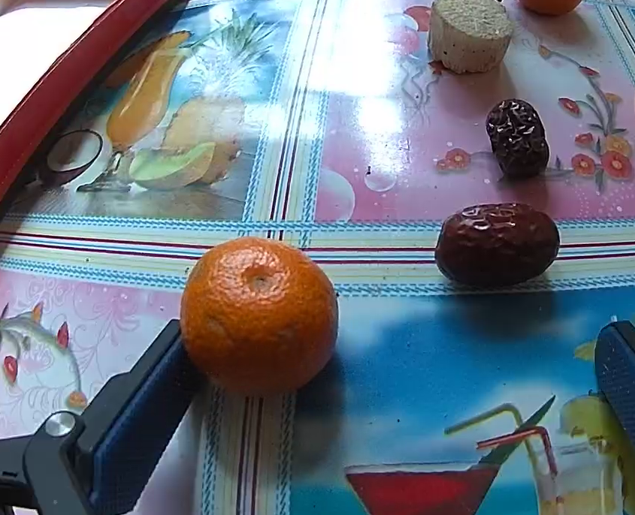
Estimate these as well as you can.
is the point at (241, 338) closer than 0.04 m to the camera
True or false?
False
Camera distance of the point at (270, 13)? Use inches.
Around 7.4 in
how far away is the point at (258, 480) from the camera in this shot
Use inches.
Around 4.0 in
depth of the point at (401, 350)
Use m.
Around 0.111 m
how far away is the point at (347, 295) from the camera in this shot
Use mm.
Around 120 mm
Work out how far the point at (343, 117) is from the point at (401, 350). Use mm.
Around 81 mm
